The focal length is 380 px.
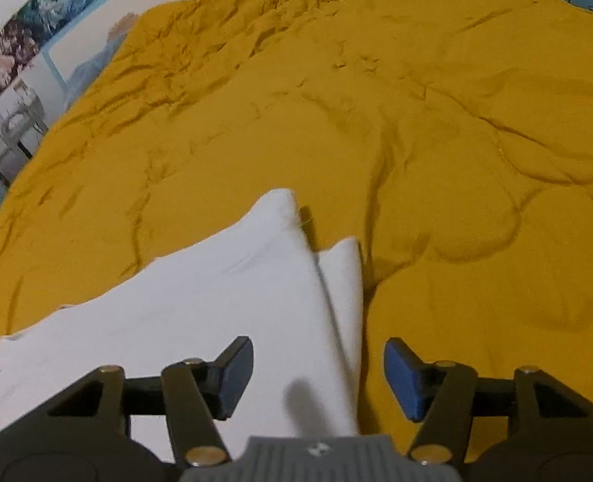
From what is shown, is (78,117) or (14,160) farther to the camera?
(14,160)

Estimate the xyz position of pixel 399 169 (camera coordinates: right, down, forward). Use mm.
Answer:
(75, -53, 273)

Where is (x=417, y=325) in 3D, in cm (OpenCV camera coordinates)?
(6.2, 4.3, 18.7)

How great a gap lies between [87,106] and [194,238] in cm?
106.5

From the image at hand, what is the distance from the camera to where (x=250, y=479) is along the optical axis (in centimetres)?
5.1

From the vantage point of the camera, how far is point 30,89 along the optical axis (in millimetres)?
1613

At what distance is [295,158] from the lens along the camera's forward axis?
34.7 cm

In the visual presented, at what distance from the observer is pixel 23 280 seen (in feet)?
1.797

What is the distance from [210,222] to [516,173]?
0.259 m

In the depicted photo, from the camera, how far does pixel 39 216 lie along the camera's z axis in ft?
2.507

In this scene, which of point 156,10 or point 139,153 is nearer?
point 139,153

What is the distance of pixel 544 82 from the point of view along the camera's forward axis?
0.869ft

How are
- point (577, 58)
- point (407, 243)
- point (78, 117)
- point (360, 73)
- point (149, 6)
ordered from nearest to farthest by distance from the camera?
point (407, 243), point (577, 58), point (360, 73), point (78, 117), point (149, 6)

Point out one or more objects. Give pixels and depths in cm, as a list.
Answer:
- bedspread (478, 139): 25.7 cm

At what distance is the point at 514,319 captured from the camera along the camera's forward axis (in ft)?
0.535

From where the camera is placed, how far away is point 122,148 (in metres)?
0.749

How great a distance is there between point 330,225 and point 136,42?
4.270 ft

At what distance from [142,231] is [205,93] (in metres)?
0.392
